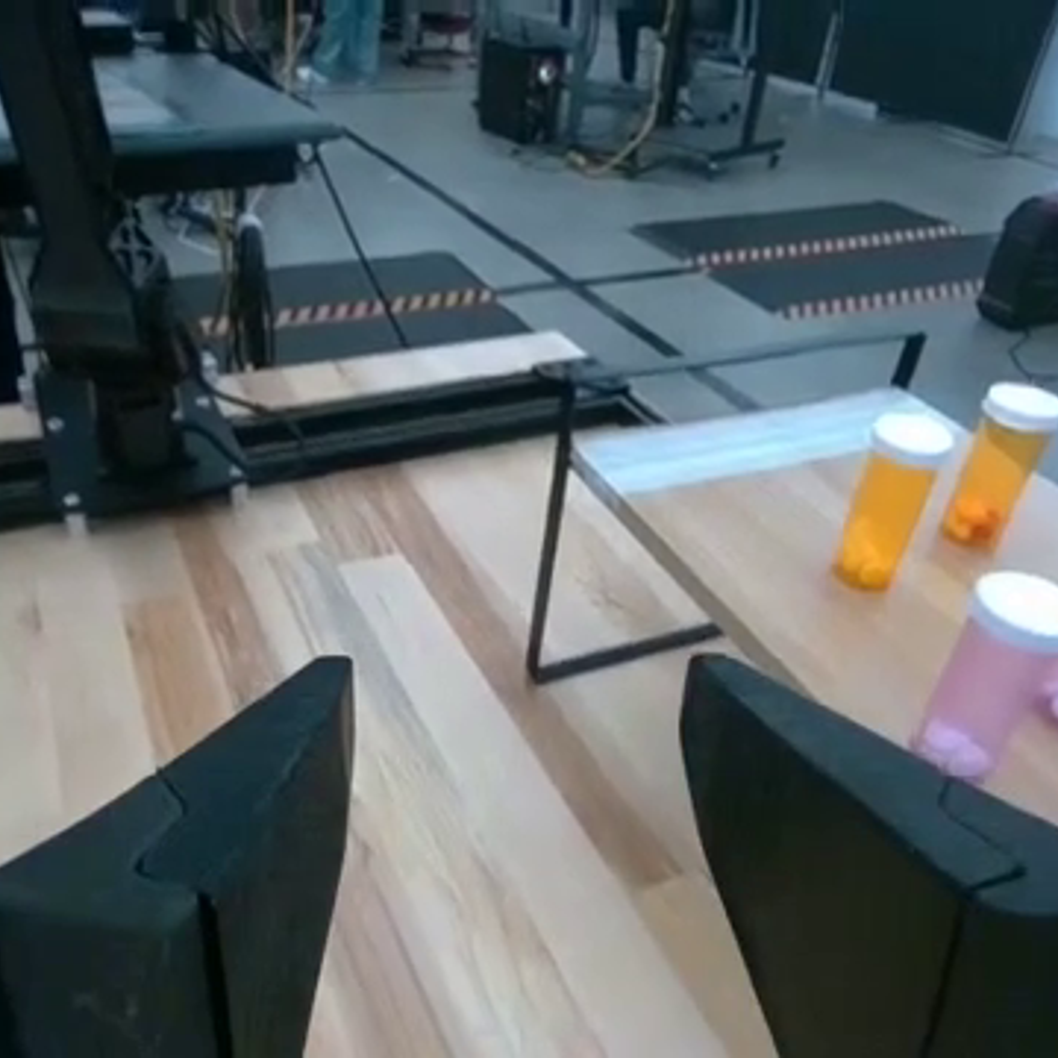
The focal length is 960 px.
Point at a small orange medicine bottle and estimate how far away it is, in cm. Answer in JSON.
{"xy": [912, 439], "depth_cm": 32.5}
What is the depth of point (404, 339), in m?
2.88
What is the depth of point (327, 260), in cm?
339.4
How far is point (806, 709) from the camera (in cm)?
8.9
